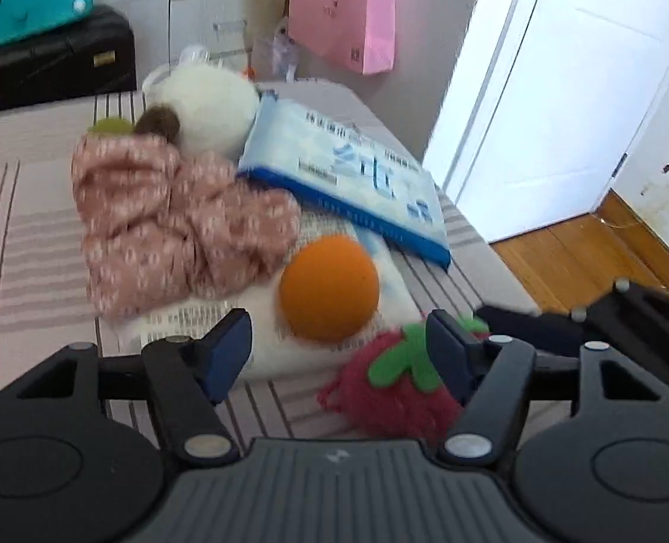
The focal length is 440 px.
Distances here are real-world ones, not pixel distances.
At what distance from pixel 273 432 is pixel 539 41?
0.86 meters

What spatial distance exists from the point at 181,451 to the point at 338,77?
1046mm

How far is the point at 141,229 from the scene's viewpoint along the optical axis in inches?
6.31

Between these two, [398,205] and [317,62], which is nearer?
[398,205]

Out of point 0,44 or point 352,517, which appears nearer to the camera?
point 352,517

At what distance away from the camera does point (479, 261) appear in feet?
0.86

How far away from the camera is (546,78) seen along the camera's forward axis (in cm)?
80.8

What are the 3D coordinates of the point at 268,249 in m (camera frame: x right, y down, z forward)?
(-0.026, -0.008, 0.171)

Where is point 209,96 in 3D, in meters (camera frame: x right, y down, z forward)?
(-0.067, -0.091, 0.215)

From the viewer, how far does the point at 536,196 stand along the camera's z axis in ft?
3.83

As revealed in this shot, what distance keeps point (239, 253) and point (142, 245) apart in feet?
0.13

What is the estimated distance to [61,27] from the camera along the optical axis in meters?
0.65

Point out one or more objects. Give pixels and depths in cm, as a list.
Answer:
- white plush toy [208,116]: 21.3 cm
- white wipes pack [267,330]: 18.1 cm
- black case [53,63]: 64.5 cm
- pink floral cloth [172,223]: 16.6 cm
- pink paper bag [342,6]: 77.8 cm
- white door [583,27]: 73.2 cm

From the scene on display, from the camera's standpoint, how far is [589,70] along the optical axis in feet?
2.79

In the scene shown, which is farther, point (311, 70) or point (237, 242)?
point (311, 70)

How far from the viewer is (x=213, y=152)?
0.703ft

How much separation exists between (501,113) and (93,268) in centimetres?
87.1

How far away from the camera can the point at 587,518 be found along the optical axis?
1.70 inches
